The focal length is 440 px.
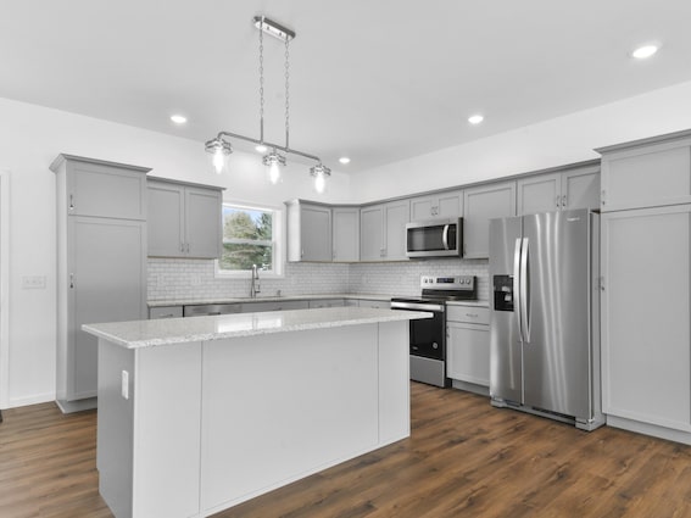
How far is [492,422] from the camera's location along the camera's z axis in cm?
363

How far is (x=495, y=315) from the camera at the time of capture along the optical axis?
4070mm

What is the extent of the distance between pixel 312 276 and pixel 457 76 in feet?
12.0

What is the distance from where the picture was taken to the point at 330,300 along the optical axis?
5.88 meters

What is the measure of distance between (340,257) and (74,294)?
3351mm

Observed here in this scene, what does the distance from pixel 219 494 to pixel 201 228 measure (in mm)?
3306

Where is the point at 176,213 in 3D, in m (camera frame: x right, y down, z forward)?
(-1.84, -0.49, 4.85)

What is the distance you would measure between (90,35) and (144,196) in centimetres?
163

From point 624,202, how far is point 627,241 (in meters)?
0.31

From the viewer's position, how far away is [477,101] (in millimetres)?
4053

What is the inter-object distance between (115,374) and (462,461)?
2157mm

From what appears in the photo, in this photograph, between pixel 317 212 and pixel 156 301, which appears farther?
pixel 317 212

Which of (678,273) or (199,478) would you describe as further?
(678,273)

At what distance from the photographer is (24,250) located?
4186 millimetres

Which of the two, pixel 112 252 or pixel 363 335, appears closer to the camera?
pixel 363 335

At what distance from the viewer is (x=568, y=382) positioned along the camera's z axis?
3525 millimetres

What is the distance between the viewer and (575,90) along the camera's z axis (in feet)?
12.4

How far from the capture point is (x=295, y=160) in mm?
6149

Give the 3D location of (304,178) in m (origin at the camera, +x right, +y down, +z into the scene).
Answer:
(-0.60, -1.17, 6.42)

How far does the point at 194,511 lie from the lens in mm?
2200

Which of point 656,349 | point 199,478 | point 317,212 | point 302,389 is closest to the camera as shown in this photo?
point 199,478

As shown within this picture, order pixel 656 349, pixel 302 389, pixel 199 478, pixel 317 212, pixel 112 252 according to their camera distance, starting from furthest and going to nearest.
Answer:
pixel 317 212
pixel 112 252
pixel 656 349
pixel 302 389
pixel 199 478

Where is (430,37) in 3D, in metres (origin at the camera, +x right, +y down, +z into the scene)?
(0.58, -1.50, 2.96)
